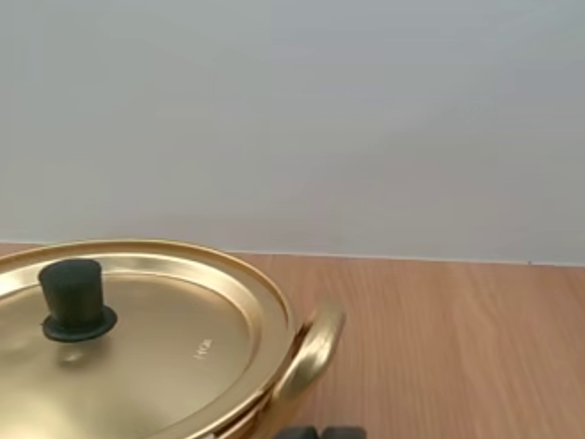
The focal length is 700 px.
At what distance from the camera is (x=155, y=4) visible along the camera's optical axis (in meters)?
0.446

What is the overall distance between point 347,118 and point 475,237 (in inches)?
4.93

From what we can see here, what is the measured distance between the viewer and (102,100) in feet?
1.562

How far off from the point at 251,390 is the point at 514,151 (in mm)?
293

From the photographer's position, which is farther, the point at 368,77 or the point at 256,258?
the point at 256,258

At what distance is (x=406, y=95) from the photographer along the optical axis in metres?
0.450

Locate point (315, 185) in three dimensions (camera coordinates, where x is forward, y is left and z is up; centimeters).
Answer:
(48.4, -1.7, 2.3)

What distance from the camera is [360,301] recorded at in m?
0.449

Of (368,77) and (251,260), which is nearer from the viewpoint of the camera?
(368,77)

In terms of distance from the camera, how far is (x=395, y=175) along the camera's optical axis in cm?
47.4

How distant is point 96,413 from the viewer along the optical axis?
23.7cm

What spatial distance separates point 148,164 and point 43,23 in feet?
0.340

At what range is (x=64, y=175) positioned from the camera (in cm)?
50.2

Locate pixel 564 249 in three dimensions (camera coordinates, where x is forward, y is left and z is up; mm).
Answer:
(482, -197, -21)

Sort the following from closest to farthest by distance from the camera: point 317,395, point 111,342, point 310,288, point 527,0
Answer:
point 111,342 < point 317,395 < point 527,0 < point 310,288

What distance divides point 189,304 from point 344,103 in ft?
0.669

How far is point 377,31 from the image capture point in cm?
43.6

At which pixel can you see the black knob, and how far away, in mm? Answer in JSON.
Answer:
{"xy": [73, 301], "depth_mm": 273}
